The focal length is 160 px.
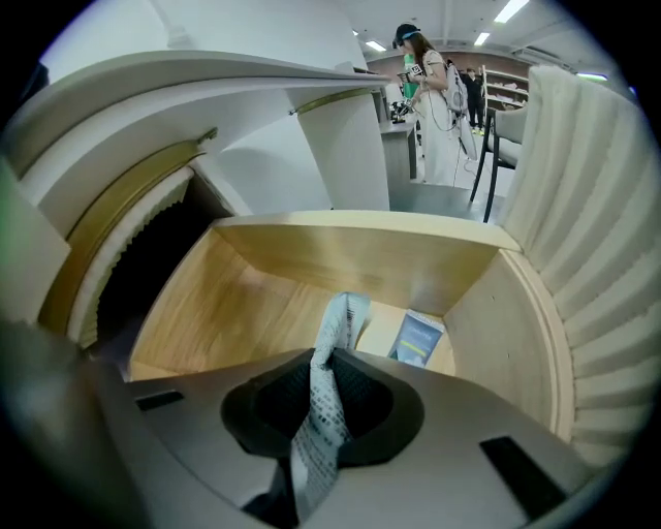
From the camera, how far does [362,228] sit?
0.08m

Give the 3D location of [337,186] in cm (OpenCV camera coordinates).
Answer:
(4.2, -36.9, 62.5)

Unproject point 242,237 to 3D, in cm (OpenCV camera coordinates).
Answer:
(-9.3, -3.8, 15.7)

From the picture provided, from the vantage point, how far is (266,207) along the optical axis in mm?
710

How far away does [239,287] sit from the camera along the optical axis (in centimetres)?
21.1

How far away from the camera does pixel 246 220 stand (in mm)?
136

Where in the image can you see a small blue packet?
(419, 338)

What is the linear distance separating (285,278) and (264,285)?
34mm

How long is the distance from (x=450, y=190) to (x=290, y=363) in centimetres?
149.0

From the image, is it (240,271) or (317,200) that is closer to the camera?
(240,271)

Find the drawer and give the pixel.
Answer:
(309,258)

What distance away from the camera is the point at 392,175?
3.996 ft

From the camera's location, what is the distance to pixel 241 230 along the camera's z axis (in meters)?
0.15

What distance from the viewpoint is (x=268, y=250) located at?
0.517 ft

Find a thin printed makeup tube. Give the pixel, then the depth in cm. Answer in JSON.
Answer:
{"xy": [338, 334], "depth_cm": 11.1}

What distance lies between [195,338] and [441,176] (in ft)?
5.87

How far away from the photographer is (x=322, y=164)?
56.8 cm

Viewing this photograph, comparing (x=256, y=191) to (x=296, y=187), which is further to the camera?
(x=296, y=187)

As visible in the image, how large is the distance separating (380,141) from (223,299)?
724 mm

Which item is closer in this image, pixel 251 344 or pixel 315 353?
pixel 315 353
